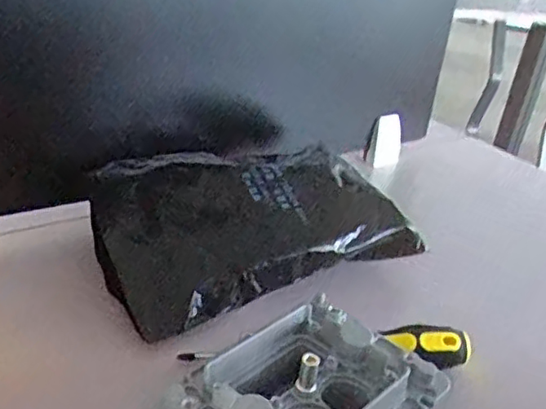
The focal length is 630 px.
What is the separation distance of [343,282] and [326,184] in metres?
0.11

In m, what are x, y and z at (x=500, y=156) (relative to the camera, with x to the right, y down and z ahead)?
(0.296, -0.063, 0.815)

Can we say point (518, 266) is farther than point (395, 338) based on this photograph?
Yes

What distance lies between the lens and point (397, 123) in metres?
0.76

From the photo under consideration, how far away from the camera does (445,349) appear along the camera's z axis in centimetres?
43.6

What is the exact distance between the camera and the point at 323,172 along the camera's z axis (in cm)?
55.3

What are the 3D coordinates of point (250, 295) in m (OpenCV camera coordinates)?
(-0.017, 0.070, 0.486)

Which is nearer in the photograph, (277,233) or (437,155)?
(277,233)

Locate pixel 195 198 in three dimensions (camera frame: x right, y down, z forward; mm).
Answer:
(-64, -5, 519)

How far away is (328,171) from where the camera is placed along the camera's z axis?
559 mm

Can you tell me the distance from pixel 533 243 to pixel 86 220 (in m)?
0.62

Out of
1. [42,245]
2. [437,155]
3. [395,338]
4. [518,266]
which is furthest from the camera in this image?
[518,266]

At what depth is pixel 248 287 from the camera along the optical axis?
0.48 meters

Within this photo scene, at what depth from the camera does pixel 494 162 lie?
81.1 cm

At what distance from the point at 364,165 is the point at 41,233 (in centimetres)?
41.1

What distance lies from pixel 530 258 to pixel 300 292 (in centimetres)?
44.9

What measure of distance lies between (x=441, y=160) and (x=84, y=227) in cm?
47.6

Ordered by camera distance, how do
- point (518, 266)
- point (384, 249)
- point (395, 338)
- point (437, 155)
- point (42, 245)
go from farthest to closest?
point (518, 266)
point (437, 155)
point (384, 249)
point (42, 245)
point (395, 338)

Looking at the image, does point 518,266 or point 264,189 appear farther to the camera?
point 518,266

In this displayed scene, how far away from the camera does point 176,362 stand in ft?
1.42

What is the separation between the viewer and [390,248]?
54.9 centimetres

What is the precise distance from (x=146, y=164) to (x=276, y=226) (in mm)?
125

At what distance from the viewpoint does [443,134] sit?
0.82 meters
